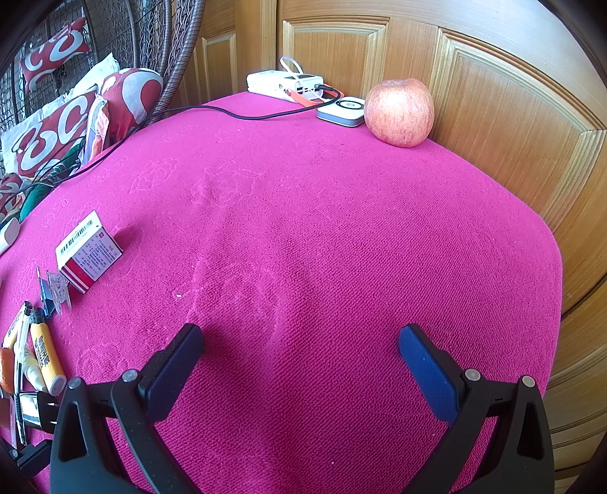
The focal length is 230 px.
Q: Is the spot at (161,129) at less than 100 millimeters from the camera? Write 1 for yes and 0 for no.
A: 0
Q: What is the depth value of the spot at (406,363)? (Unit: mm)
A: 96 millimeters
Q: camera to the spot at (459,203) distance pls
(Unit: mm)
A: 174 millimeters
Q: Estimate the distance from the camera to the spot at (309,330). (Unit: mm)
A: 114 millimeters
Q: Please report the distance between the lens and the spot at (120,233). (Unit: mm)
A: 153 millimeters
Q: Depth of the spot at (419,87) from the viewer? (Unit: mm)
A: 173 millimeters
